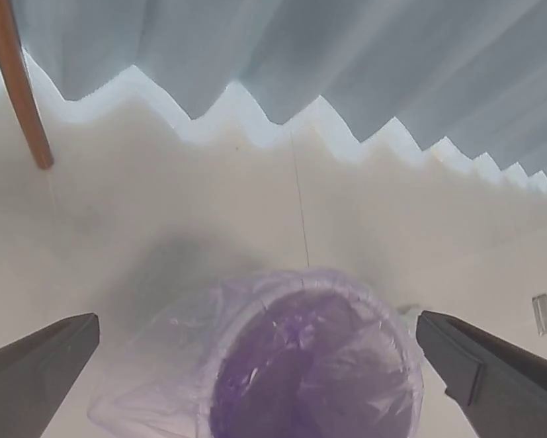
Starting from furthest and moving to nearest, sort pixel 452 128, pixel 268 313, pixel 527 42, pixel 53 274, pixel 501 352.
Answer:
pixel 452 128 > pixel 527 42 > pixel 53 274 > pixel 268 313 > pixel 501 352

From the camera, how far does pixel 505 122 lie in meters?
0.755

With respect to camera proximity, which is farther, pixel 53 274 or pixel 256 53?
pixel 256 53

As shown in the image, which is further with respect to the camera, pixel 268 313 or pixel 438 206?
pixel 438 206

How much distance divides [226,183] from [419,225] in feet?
1.516

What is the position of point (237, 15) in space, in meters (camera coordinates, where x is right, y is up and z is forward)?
(-0.041, 0.239, 0.357)

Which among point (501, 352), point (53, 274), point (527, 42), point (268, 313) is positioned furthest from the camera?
point (527, 42)

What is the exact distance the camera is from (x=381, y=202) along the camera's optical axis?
29.02 inches

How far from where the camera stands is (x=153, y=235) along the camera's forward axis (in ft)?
1.642

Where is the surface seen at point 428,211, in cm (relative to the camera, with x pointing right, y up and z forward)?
(37.6, 1.0, 79.8)

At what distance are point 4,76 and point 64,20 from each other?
122mm

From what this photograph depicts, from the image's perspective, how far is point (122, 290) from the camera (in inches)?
17.98

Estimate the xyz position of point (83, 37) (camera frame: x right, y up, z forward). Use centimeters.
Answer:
(-25.5, 23.4, 37.1)

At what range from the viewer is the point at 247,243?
0.568 meters

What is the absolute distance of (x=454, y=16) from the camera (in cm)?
43.4

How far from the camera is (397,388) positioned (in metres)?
0.335

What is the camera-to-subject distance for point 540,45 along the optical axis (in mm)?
495

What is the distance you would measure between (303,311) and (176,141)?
14.79 inches

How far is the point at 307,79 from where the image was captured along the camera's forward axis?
50.7 centimetres

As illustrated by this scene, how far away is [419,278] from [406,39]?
1.580ft

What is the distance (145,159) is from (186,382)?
0.382m

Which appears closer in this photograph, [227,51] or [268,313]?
[268,313]

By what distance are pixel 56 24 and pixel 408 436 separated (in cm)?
60.2
